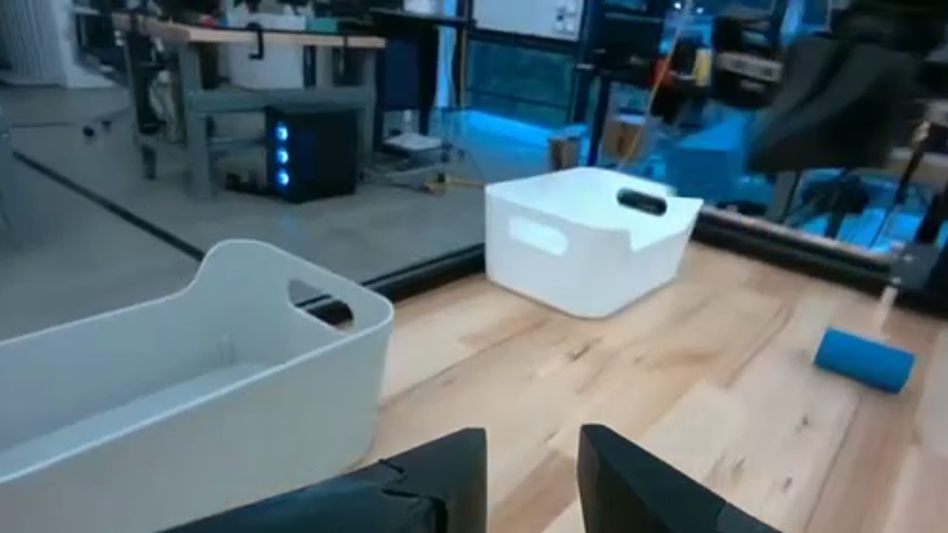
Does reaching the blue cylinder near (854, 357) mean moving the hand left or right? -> Relative to the gripper, the blue cylinder near (854, 357) is on the right.
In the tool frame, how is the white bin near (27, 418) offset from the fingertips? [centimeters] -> The fingertips will meet the white bin near (27, 418) after a gripper-frame move of 23.0 centimeters left, 7.9 centimeters down and 17.1 centimeters forward.
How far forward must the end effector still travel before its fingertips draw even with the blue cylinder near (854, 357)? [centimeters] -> For the fingertips to be even with the blue cylinder near (854, 357), the arm must advance 33.2 centimeters.
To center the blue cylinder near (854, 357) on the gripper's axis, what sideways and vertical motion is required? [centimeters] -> The sideways and vertical offset from the gripper's axis to the blue cylinder near (854, 357) is 27.2 centimeters right and 10.7 centimeters down.
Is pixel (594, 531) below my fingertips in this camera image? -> Yes.
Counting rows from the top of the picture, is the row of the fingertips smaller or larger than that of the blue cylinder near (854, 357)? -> The row number is larger for the fingertips.
